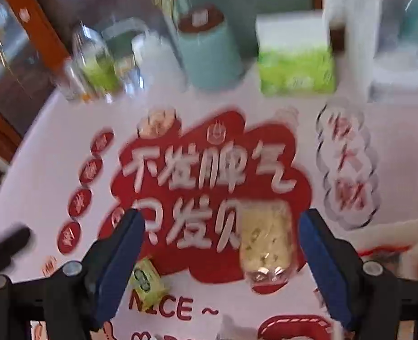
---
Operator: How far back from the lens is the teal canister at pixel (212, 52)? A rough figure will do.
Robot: 443 mm, roughly.
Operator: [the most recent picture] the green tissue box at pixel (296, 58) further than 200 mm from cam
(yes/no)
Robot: Yes
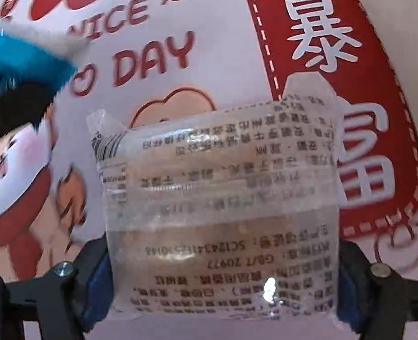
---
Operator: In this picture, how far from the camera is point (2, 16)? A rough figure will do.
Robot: Close to 274 mm.
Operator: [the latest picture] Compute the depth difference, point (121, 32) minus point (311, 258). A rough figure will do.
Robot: Roughly 137 mm.
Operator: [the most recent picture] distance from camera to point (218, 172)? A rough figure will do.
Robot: I'd estimate 81 mm.
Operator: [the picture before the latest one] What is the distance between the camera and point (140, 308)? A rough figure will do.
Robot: The depth is 337 mm.
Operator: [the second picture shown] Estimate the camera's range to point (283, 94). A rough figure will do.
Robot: It's about 171 mm away.
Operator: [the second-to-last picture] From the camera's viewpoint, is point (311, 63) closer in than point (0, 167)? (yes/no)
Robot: Yes
